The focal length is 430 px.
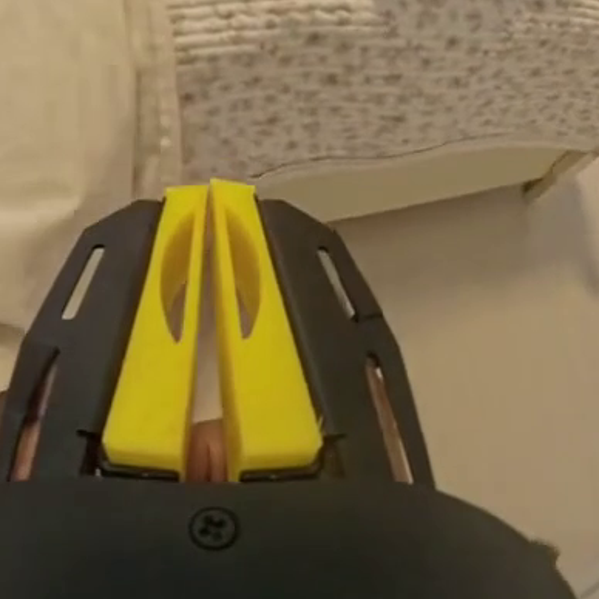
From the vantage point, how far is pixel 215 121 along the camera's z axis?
324 mm

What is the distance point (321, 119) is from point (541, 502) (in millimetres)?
979

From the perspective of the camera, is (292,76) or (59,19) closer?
(59,19)

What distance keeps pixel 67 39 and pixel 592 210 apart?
125.3cm

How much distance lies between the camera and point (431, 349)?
0.897 meters

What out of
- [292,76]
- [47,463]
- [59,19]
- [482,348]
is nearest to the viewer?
[47,463]

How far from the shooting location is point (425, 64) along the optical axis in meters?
0.330

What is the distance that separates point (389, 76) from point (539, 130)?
0.295 metres

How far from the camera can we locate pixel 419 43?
30.8 centimetres

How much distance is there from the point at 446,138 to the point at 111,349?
0.464 metres

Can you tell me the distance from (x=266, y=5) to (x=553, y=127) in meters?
0.445

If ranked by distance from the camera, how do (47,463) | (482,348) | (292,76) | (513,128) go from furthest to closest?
(482,348) → (513,128) → (292,76) → (47,463)

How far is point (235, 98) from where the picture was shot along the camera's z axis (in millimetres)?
312

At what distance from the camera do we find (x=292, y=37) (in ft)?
0.905

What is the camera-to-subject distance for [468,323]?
0.919m

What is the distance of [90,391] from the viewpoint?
66 millimetres

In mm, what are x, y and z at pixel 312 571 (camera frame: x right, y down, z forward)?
(3, 34, 50)

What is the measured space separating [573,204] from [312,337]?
1213mm

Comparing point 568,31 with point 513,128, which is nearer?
point 568,31

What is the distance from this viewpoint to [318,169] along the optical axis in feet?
1.459

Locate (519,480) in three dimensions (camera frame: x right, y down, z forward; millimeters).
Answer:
(490, 414, 886)

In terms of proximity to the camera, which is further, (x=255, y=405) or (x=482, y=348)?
(x=482, y=348)

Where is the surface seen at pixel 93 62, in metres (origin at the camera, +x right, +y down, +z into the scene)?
(-0.139, -0.158, 0.240)
